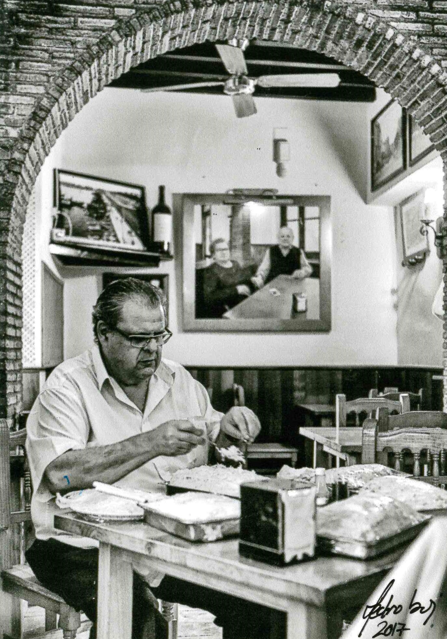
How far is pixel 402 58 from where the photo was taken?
3.65 metres

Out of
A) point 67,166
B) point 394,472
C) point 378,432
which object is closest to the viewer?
point 394,472

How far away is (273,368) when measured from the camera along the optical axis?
7004 mm

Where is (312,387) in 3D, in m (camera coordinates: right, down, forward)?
(0.96, 0.73, 7.02)

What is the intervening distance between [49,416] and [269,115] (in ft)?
19.6

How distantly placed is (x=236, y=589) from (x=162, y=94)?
21.8ft

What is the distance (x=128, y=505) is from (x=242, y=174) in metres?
6.01

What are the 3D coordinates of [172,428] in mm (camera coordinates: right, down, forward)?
(-134, 289, 1726)

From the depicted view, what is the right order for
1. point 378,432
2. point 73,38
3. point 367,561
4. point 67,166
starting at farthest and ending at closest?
1. point 67,166
2. point 73,38
3. point 378,432
4. point 367,561

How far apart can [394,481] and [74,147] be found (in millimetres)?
6088

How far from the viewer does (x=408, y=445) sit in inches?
96.5

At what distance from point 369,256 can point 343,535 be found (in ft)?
20.7

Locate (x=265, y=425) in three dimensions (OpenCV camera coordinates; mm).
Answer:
(459, 1150, 7023)

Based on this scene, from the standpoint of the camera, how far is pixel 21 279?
12.0 feet

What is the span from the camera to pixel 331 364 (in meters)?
7.14

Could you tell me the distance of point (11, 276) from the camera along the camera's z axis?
3.44m

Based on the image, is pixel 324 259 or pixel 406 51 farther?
pixel 324 259

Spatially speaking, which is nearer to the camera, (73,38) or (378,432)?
(378,432)

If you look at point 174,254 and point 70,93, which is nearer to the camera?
point 70,93

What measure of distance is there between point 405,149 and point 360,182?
1.40 m

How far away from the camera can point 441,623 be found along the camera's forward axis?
35.7 inches

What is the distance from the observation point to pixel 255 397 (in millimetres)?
6996

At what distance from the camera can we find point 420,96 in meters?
3.77
